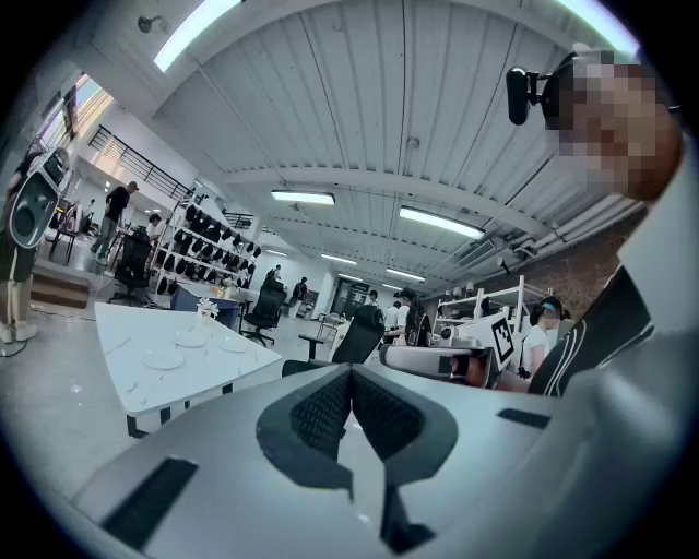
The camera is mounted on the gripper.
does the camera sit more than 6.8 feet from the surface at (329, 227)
yes
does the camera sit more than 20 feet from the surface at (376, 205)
no
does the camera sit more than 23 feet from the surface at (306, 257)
no
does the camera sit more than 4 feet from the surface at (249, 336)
yes
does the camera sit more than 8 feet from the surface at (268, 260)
yes
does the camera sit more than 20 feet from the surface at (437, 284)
no
